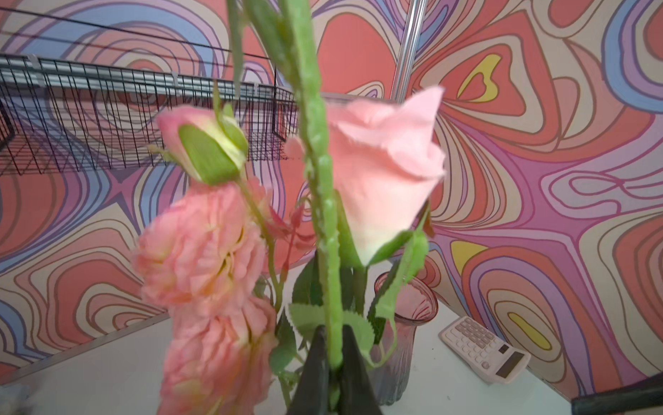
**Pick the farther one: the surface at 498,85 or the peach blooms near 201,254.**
surface at 498,85

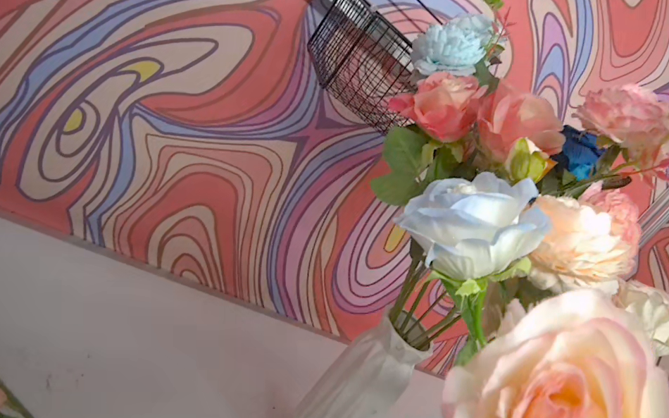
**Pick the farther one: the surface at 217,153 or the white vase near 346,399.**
surface at 217,153

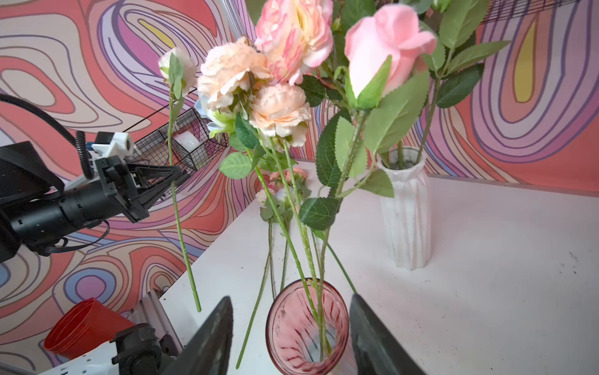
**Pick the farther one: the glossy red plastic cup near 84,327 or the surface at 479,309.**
glossy red plastic cup near 84,327

